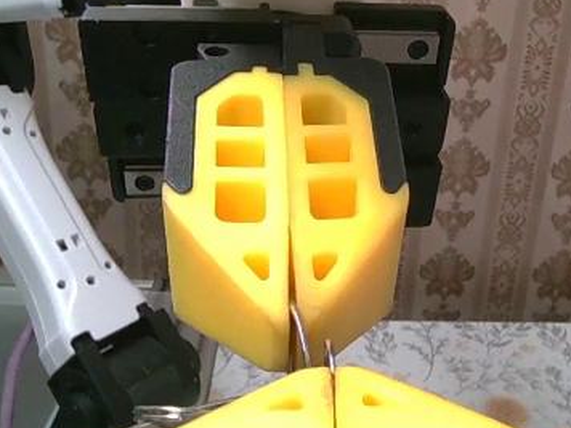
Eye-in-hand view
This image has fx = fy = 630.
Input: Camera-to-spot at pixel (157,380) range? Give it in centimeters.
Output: 41.3
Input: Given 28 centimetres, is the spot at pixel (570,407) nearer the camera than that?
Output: No.
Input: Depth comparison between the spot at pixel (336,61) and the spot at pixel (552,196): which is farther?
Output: spot at pixel (552,196)
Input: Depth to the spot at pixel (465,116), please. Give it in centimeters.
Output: 68.2
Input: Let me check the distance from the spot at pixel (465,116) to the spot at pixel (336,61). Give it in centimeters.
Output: 56.9
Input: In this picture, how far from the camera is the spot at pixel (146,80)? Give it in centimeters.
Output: 16.5
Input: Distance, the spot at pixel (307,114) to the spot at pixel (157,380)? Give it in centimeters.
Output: 30.8
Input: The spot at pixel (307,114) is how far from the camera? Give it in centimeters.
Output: 14.6
